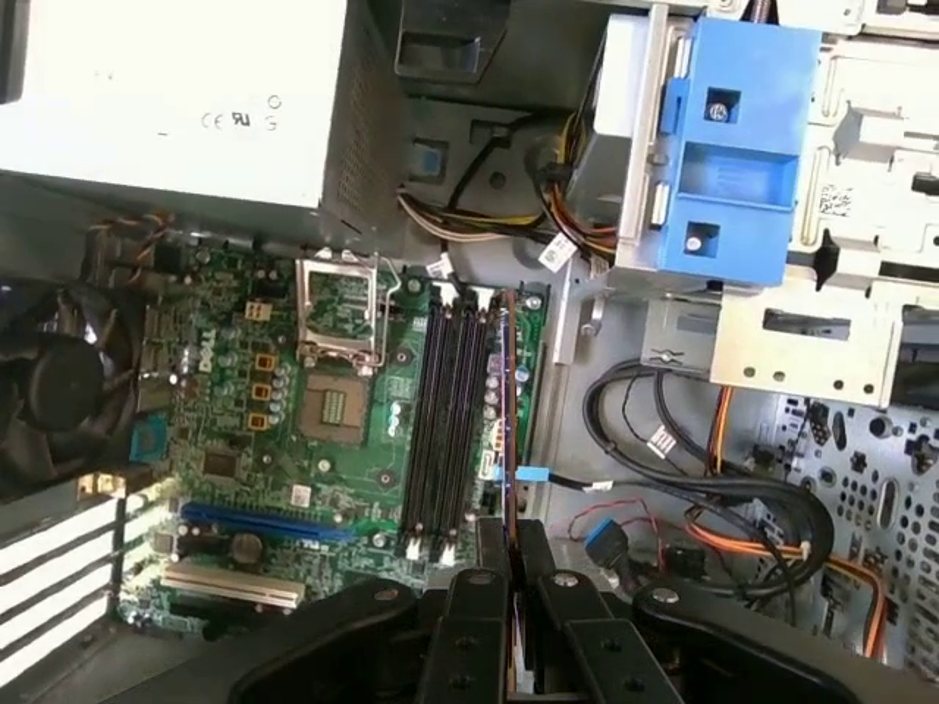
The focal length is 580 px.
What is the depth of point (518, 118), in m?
0.350
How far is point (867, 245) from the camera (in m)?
0.192
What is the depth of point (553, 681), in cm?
9.9
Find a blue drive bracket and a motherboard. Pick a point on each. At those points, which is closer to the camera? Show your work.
Blue drive bracket: pixel (735, 118), depth ≈ 18.7 cm
Motherboard: pixel (317, 436), depth ≈ 35.5 cm
Compare the depths: 18.7 < 35.5
Answer: blue drive bracket
